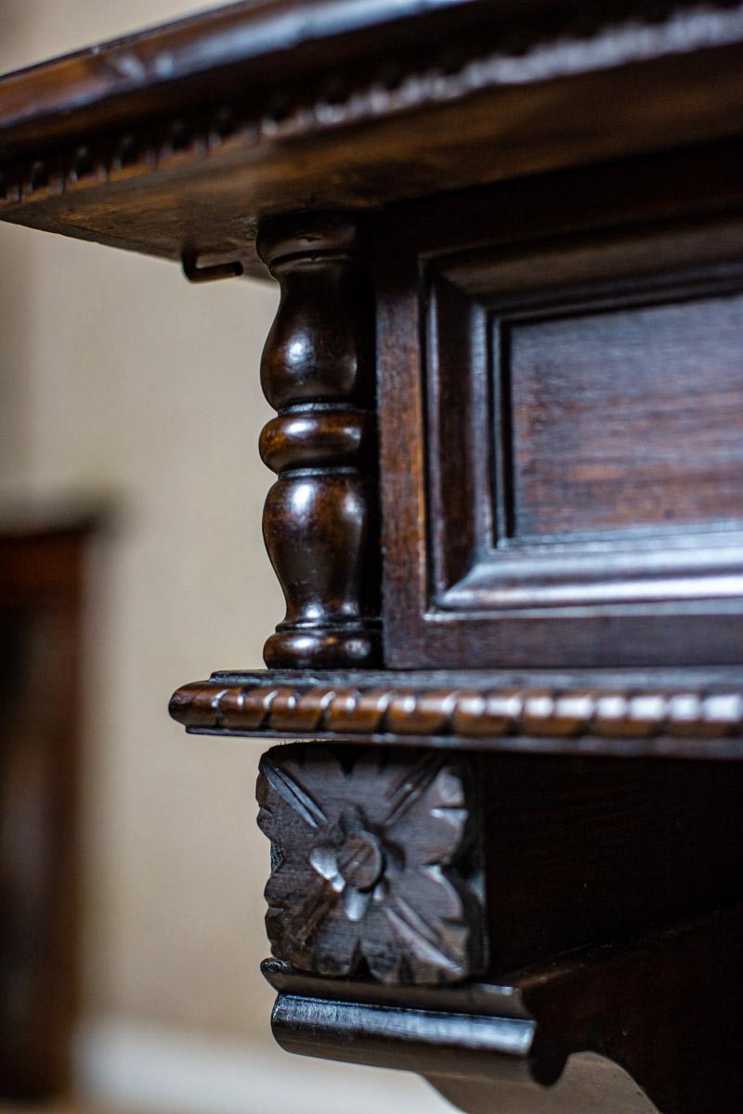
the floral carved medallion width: 8 centimetres
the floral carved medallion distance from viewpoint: 71 centimetres
